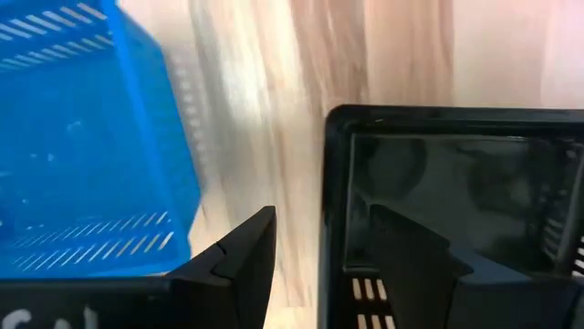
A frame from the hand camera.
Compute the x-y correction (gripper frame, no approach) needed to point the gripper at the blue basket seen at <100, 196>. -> Left by 12.6 cm, down by 2.0 cm
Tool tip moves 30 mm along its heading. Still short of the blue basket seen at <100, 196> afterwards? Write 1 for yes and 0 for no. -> 1
